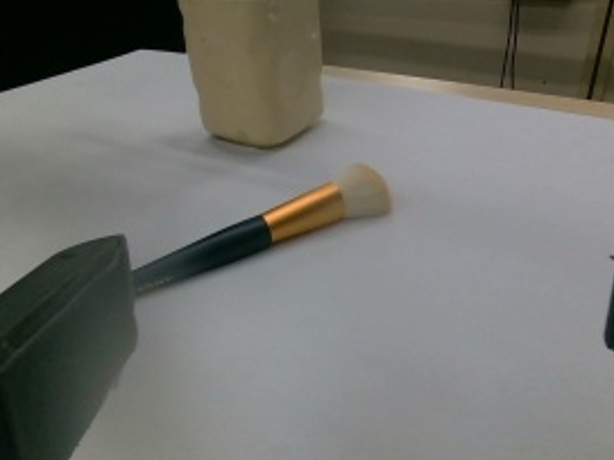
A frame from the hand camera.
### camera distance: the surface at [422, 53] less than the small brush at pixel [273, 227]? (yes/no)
No.

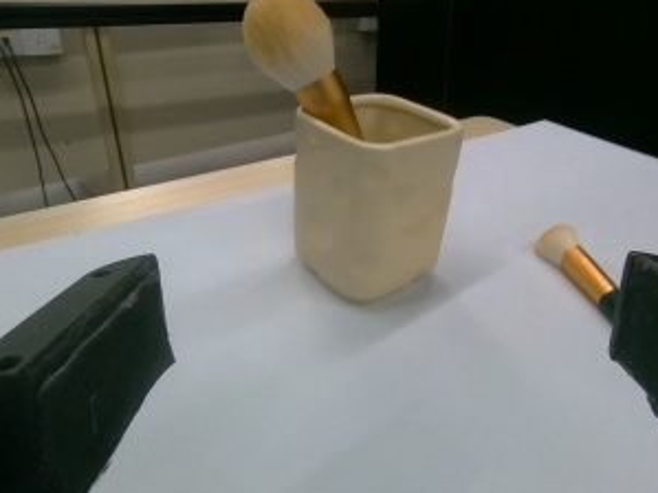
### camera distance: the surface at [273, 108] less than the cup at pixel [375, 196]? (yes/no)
No.

